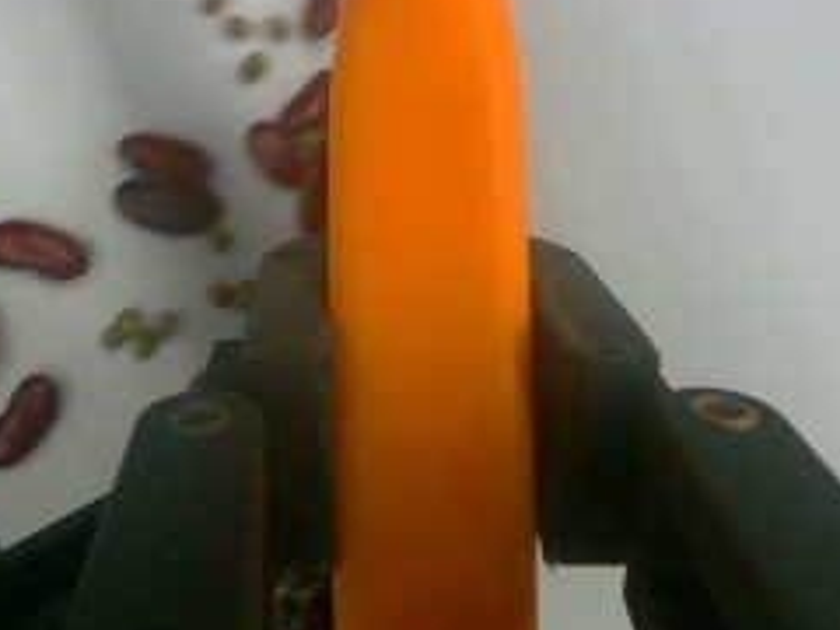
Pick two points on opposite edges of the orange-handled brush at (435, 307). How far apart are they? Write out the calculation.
Real span ≈ 2.0 cm
Edges: (331, 310), (530, 306)
Span in pixels = sqrt((530 - 331)^2 + (310 - 306)^2) = 199 px
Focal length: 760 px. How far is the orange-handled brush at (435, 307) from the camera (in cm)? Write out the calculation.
Depth = focal length * real span / span in pixels = 760 * 2.0 / 199 = 7.6 cm
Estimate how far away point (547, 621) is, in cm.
15.3
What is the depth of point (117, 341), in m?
0.131
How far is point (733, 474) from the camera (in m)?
0.062
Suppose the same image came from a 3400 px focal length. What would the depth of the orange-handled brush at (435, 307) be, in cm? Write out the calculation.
Depth = focal length * real span / span in pixels = 3400 * 2.0 / 199 = 34.2 cm
